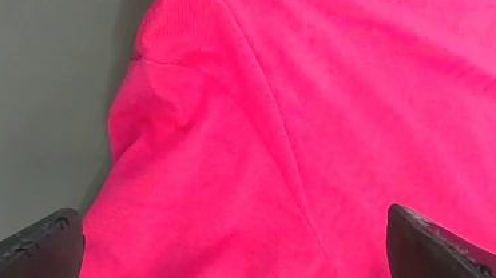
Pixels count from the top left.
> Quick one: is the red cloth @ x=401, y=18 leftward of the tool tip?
no
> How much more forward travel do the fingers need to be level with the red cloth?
18.8 cm
